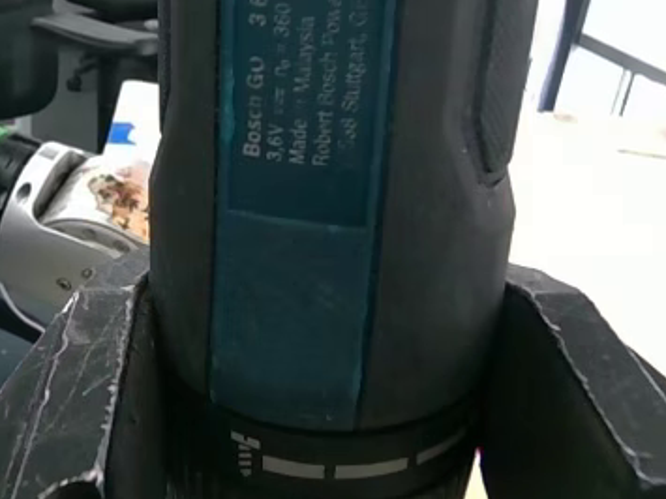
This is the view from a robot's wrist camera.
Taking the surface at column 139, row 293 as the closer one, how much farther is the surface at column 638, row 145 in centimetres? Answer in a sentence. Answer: Measured from the camera, the surface at column 638, row 145 sits behind the surface at column 139, row 293 by 58.9 cm.
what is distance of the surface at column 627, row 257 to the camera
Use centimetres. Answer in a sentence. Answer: From where the picture was taken, the surface at column 627, row 257 is about 46.5 cm away.
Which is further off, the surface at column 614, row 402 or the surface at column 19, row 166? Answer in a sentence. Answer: Seen from the camera, of the surface at column 614, row 402 and the surface at column 19, row 166 the further one is the surface at column 19, row 166.
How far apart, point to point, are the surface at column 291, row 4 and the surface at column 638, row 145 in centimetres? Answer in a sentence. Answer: The 3D distance between the surface at column 291, row 4 and the surface at column 638, row 145 comes to 66.9 cm.
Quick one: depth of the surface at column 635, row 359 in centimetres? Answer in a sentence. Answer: The depth of the surface at column 635, row 359 is 7.2 cm.
